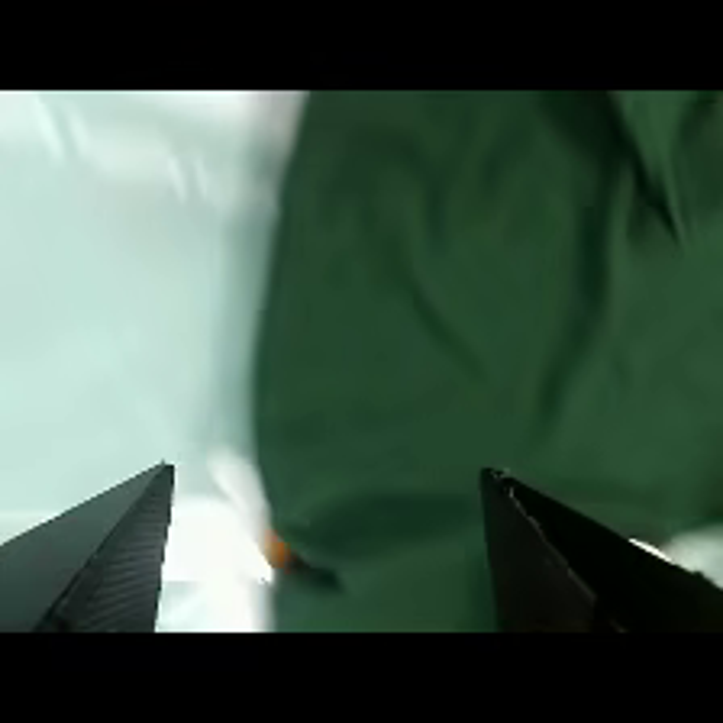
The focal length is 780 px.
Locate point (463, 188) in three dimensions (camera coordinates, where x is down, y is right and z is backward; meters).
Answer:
(-0.067, 0.045, -0.280)

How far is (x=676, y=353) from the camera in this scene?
1.379ft

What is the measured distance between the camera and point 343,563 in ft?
1.067

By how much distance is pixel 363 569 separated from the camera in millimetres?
335

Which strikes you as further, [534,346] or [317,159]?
[534,346]

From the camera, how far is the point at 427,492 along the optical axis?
1.116 feet

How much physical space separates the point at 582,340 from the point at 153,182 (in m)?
0.227

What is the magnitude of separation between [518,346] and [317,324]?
0.111 meters

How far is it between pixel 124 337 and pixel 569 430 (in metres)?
0.245

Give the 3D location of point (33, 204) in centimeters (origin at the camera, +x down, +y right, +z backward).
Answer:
(-4.3, -7.7, -19.7)

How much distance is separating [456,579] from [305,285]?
194mm

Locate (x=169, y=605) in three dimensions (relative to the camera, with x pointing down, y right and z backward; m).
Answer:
(0.082, -0.059, -0.275)

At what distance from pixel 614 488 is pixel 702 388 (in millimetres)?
81

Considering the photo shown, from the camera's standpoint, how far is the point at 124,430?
0.238 meters

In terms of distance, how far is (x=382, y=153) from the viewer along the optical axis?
9.96 inches

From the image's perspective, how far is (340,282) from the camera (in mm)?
265

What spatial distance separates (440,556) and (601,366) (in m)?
0.123

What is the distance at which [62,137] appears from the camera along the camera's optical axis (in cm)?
19.5

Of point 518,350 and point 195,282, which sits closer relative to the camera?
point 195,282

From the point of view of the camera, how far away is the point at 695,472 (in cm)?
49.6

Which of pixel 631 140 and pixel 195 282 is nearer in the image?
pixel 195 282
